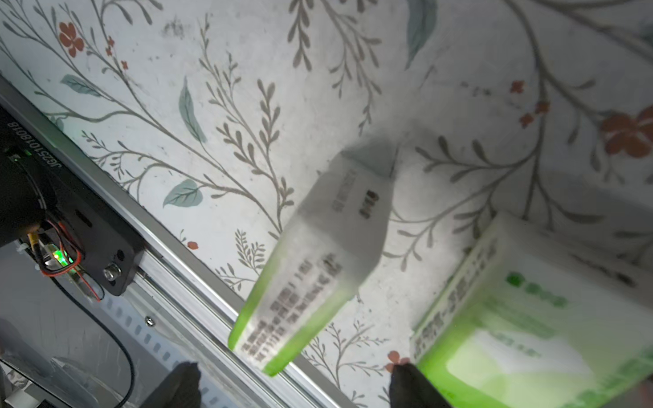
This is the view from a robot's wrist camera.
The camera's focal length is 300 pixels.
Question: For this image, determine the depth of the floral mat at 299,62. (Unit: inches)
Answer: around 4.5 in

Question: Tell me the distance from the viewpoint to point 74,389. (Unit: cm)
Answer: around 37.9 cm

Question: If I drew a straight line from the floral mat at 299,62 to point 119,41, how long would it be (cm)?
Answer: around 9.3 cm

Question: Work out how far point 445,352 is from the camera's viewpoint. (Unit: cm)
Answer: around 11.3 cm

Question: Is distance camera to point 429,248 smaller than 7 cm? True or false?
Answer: false

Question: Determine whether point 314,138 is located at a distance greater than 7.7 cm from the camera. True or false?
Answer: true

